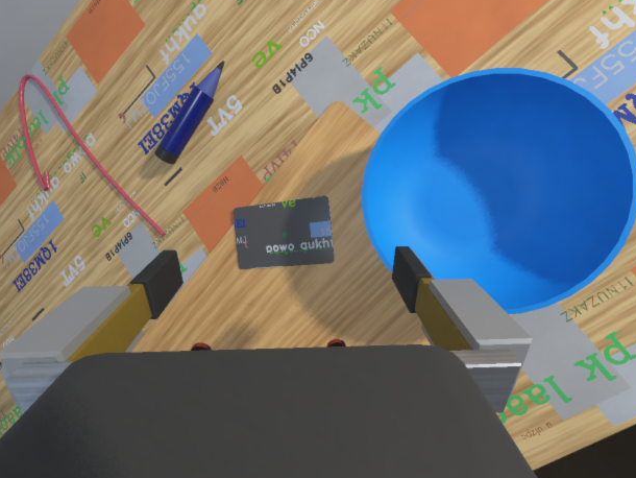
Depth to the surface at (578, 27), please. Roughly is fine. approx. 7 inches
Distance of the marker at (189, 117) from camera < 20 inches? yes
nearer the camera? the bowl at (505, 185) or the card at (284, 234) the bowl
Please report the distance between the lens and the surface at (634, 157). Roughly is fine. approx. 6 inches
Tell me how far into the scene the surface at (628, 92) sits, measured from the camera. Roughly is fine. approx. 7 inches
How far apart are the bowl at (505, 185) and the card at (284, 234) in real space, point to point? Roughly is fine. approx. 6 inches
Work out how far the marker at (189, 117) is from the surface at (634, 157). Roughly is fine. approx. 12 inches
